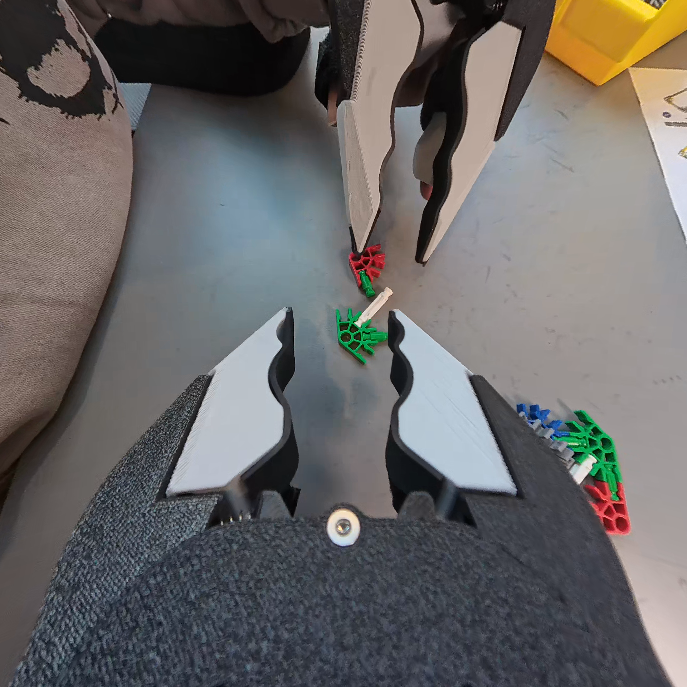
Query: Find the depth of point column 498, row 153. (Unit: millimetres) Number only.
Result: 228
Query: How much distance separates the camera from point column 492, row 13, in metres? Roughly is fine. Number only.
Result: 0.12
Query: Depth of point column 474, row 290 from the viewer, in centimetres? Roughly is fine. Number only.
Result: 19
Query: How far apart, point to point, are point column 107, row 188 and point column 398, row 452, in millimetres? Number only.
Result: 238
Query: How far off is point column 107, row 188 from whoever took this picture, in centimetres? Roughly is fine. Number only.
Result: 19
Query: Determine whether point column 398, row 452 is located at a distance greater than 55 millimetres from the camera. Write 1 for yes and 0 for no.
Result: 1
